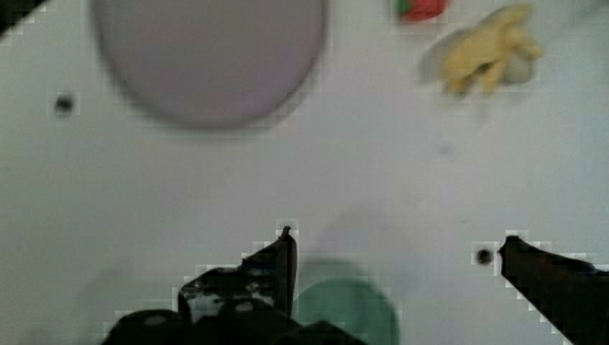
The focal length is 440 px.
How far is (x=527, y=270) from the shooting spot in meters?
0.150

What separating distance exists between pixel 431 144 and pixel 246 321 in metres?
0.421

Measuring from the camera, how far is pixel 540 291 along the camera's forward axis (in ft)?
0.471

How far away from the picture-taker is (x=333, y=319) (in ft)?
1.559

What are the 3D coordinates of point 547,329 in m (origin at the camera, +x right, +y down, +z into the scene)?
(0.256, 0.177, 0.484)

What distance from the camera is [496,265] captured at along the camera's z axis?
486 mm

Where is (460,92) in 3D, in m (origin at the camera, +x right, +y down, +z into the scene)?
(0.161, -0.081, 0.484)

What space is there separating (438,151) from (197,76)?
0.876 ft

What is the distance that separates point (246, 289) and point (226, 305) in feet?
0.034

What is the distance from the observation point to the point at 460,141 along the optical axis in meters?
0.488

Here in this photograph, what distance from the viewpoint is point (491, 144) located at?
1.597ft

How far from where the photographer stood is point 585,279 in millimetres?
123

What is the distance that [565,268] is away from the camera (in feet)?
0.437

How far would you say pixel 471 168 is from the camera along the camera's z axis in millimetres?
487

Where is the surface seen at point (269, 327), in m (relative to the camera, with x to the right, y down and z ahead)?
(-0.009, 0.034, 0.094)

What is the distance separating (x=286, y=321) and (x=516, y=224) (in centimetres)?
45.0
